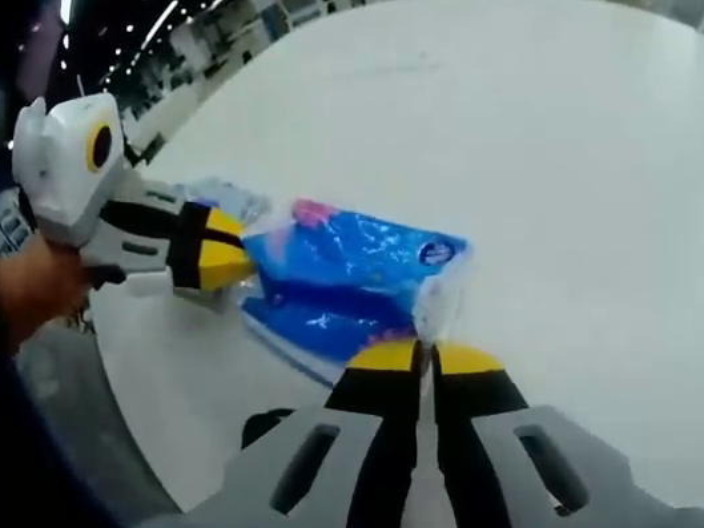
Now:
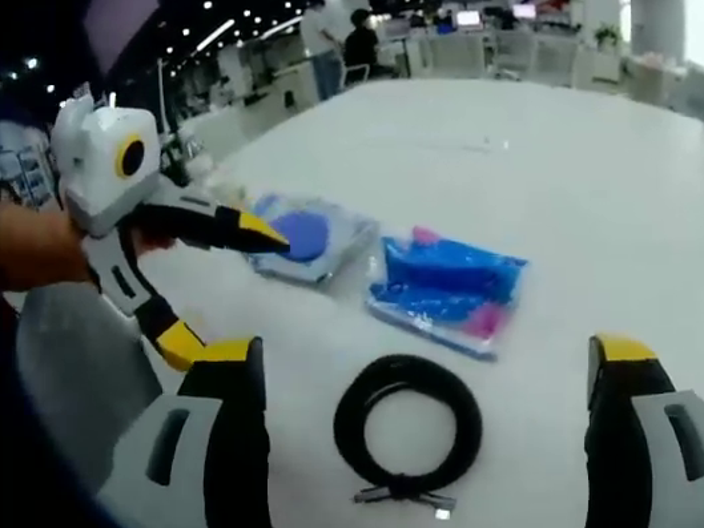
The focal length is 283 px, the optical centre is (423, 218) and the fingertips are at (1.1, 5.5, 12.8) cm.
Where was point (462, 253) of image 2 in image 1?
[354, 248]
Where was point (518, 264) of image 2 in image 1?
[448, 248]
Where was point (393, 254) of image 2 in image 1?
[262, 261]
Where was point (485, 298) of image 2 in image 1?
[381, 322]
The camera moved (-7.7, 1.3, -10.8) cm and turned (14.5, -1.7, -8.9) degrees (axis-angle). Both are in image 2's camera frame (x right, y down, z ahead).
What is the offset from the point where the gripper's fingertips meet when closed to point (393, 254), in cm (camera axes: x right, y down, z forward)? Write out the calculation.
Same point in image 1: (262, 261)
Lens distortion: too large to triangulate
Estimated depth: about 25.6 cm
Right of the camera = (x - centre x) * depth / focal length = (393 - 423) * 25.6 / 283 = -2.7 cm
Down from the camera = (y - centre y) * depth / focal length = (254 - 218) * 25.6 / 283 = 3.3 cm
From the fingertips = (right, down, depth) - fingertips = (-2.7, 3.3, 25.6) - (1.1, 5.5, 12.8) = (-3.8, -2.2, 12.8) cm
Is that point where the fingertips would close? no
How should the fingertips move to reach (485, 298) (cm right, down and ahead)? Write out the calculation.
Same point in image 1: (381, 322)
Lens distortion: small
With the camera's turn undone = (381, 322) rotated by (-14.5, 1.7, 8.9) degrees = (361, 404)
Disparity in x = 361 - 485 = -124 px
Pixels from centre = 361 - 423 = -62 px
Depth = (focal length * move right - pixels from centre * move ahead) / disparity = (283 * (-7.7) - (-62) * (-10.8)) / (-124) = (-2179.1 - 669.6) / (-124) = -2848.7 / (-124) = 23.0 cm
Right of the camera: about 5.3 cm
Down from the camera: about 6.8 cm
From the fingertips = (right, down, depth) - fingertips = (5.3, 6.8, 23.0) - (1.1, 5.5, 12.8) = (4.2, 1.3, 10.2) cm
Is that point where the fingertips would close? no
